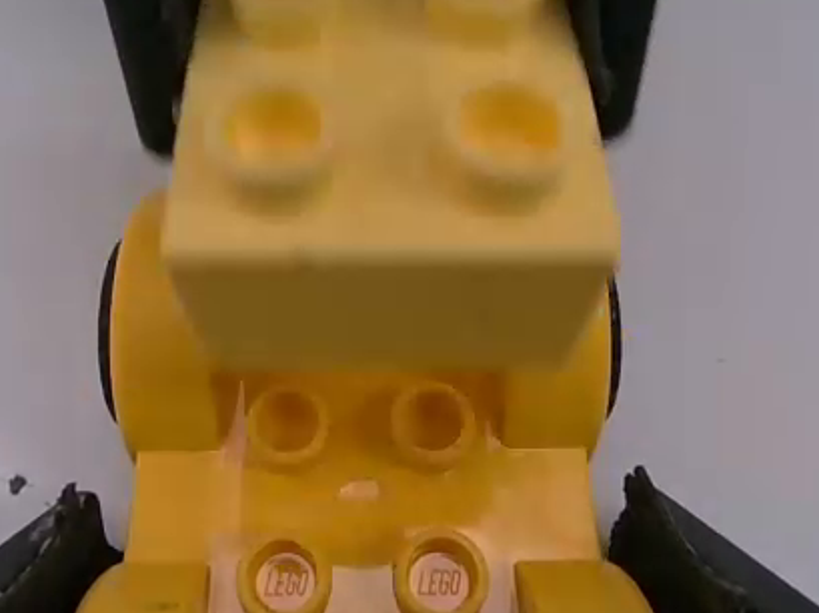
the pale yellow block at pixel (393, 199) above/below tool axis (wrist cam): Up by 5.0 centimetres
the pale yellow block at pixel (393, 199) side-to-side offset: Right by 0.3 centimetres
